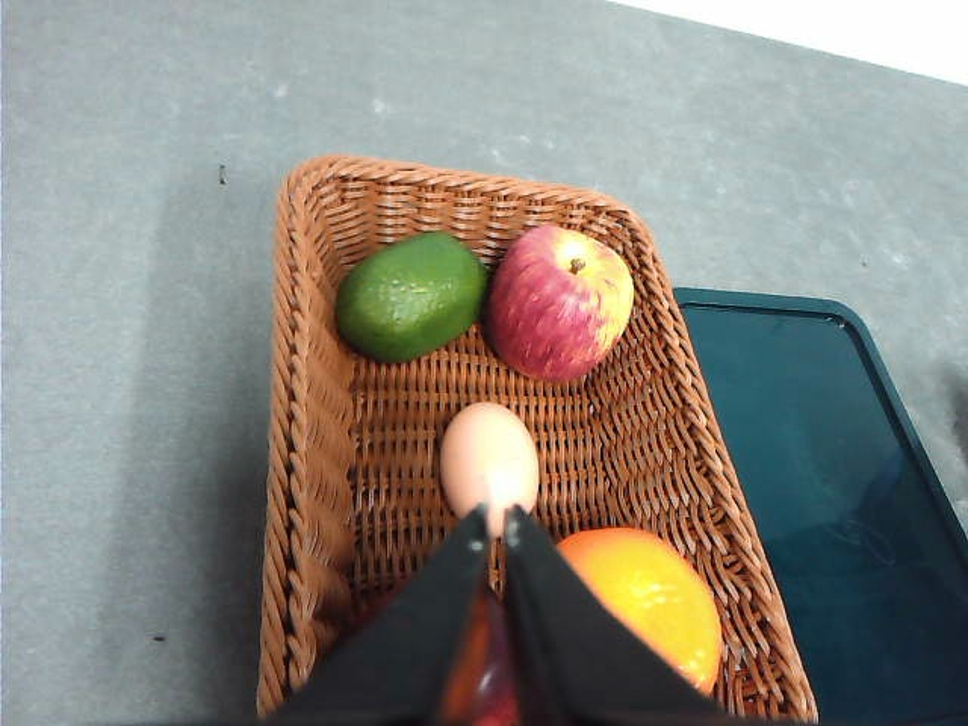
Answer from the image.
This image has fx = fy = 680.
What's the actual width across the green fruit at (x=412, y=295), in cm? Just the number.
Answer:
5.1
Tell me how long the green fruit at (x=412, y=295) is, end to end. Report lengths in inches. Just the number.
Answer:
2.9
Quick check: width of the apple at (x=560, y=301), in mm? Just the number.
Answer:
68
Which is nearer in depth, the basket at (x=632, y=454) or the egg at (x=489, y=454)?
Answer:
egg
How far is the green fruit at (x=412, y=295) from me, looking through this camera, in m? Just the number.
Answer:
0.309
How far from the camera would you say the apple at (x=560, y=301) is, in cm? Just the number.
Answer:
31.7
